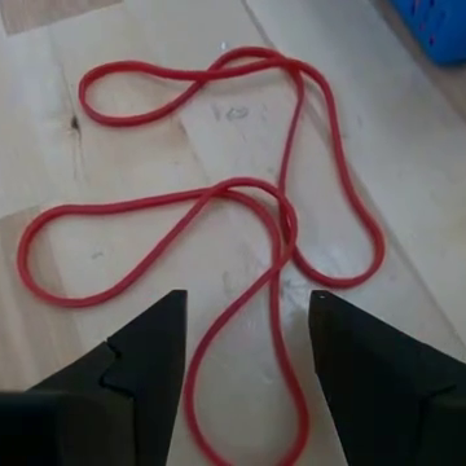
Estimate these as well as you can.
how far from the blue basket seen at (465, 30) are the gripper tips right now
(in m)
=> 0.113 m.
